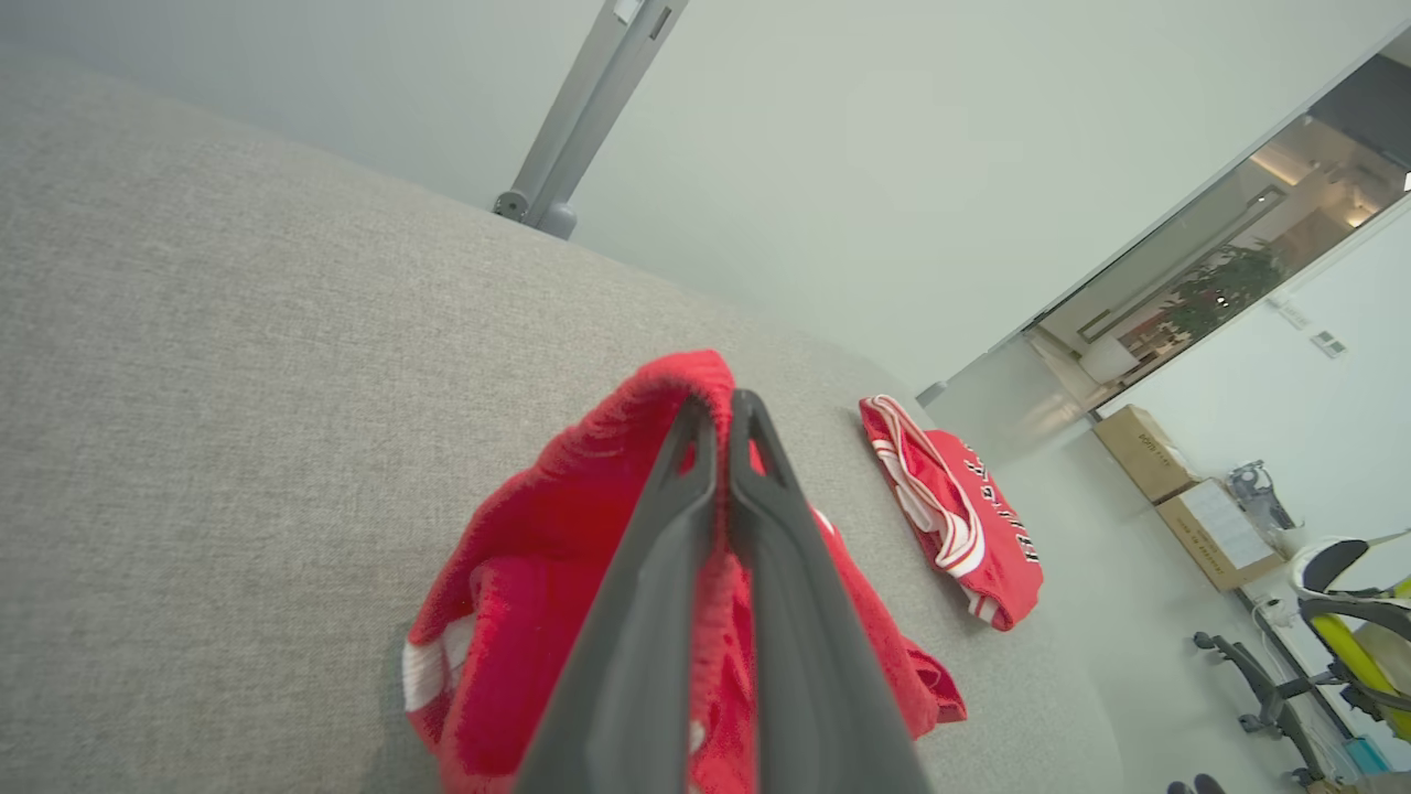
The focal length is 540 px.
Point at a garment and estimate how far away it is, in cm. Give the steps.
Pixel: (962, 519)
Endpoints: (879, 395), (1024, 616)
Span in the image = sqrt((1024 - 879)^2 + (616 - 395)^2) = 264 px
Actual span: about 18.6 cm
Depth = focal length * actual span / span in the image = 540 * 18.6 / 264 = 38.0 cm
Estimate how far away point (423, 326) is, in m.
0.241
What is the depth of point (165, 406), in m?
0.161
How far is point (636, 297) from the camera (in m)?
0.359
